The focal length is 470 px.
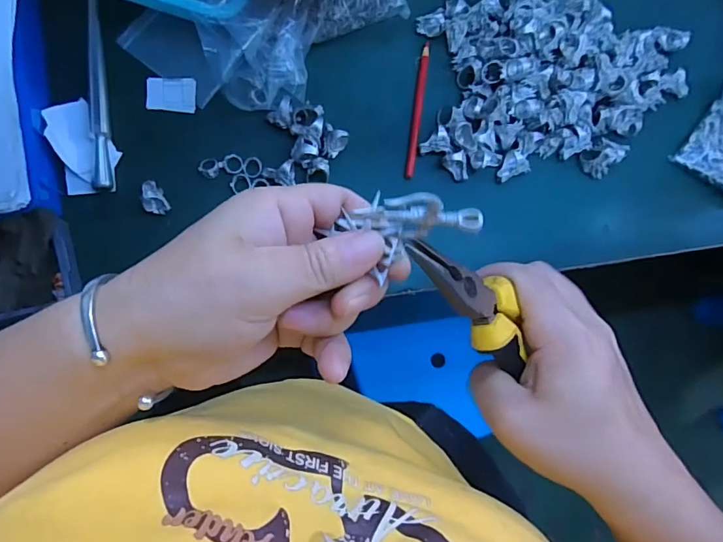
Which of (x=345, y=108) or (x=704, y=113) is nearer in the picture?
(x=345, y=108)

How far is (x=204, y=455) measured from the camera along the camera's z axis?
0.587 feet

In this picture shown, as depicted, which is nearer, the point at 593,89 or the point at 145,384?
the point at 145,384

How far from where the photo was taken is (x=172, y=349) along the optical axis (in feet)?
0.543

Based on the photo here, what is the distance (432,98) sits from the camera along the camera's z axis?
0.576 meters

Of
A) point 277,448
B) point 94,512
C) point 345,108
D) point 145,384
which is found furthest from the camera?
point 345,108

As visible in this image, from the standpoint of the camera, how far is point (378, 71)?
586mm

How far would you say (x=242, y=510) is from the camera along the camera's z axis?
0.168 m

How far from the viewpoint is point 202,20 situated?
18.06 inches

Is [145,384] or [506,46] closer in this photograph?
[145,384]

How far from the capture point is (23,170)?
38.7 centimetres

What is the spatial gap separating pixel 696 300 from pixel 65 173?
4.878 ft

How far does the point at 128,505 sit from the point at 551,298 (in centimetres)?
20.1

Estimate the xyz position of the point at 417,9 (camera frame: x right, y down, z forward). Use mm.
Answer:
(66, -321, 589)

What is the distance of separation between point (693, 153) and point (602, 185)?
0.129 m

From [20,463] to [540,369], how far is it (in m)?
0.229

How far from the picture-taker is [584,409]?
0.725ft

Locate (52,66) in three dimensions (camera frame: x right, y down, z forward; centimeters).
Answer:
(-34.1, -22.6, 49.3)

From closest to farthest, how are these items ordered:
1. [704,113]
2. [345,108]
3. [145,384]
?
1. [145,384]
2. [345,108]
3. [704,113]

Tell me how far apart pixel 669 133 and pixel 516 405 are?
1.829 feet

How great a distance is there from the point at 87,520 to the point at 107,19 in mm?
557

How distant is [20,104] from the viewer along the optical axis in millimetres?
394

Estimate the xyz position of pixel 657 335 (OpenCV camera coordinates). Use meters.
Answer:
(0.821, 0.182, 1.403)
